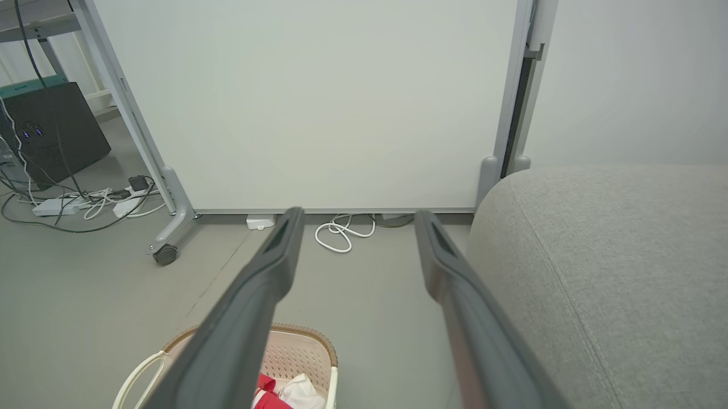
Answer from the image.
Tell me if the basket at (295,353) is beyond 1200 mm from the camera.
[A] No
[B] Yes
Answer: A
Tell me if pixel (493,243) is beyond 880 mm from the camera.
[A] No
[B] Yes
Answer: A
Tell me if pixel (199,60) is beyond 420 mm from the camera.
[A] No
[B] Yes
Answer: B
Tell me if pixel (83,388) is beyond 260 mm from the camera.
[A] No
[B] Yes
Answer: B
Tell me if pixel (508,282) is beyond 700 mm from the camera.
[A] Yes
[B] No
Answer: B
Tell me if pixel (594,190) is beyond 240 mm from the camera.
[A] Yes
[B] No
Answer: A
